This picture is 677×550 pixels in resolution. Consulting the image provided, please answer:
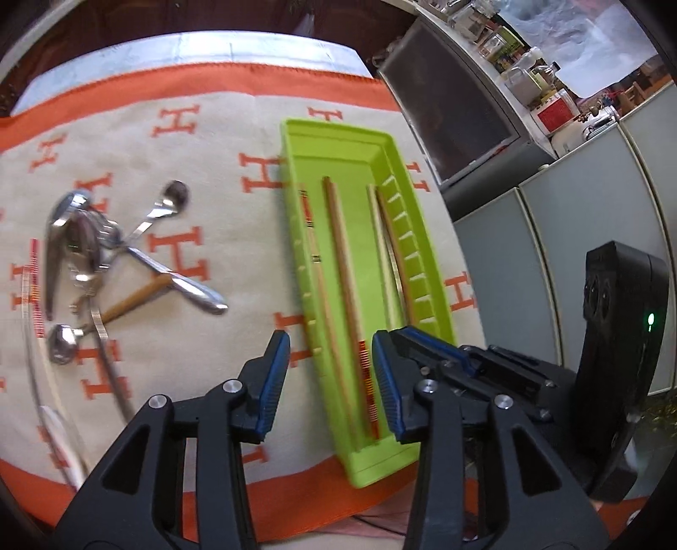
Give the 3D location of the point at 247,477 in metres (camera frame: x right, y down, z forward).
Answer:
(-0.064, 0.162, 0.142)

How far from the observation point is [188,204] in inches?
7.38

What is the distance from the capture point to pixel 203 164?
7.92 inches

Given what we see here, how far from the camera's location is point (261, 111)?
0.243m

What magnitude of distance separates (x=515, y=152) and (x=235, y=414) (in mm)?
672

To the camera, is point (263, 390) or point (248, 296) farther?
point (248, 296)

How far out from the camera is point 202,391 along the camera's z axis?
15.4cm

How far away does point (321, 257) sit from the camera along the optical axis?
0.720ft

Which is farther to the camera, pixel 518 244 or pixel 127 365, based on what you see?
pixel 518 244

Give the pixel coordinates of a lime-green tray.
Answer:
[372,144]

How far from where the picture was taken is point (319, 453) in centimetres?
17.0

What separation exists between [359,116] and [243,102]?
0.150 m

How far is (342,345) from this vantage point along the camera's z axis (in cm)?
20.5

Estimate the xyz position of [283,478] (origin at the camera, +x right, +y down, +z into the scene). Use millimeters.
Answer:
(-38, 167, 152)

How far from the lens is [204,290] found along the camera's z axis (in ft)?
0.575

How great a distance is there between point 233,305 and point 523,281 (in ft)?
1.998

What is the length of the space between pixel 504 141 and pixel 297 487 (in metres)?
0.717

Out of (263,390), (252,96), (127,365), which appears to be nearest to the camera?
(263,390)
